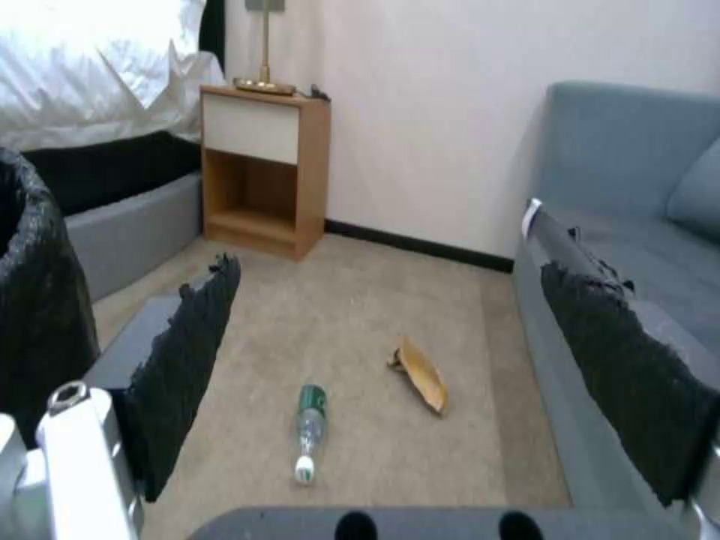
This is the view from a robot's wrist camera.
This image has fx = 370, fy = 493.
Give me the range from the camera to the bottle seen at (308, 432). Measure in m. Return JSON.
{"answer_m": 0.677}
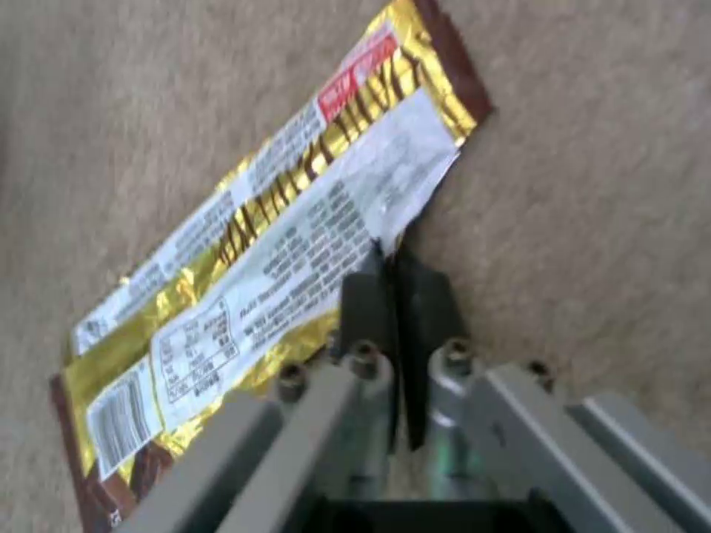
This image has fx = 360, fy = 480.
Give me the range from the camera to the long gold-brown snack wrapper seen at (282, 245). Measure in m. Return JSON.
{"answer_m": 0.140}
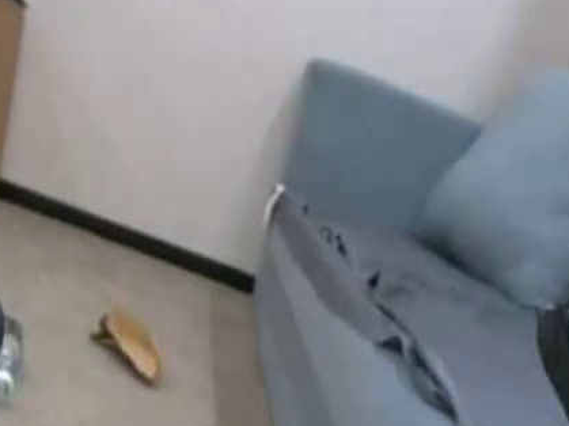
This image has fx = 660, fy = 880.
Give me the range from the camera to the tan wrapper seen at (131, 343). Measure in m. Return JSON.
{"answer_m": 1.252}
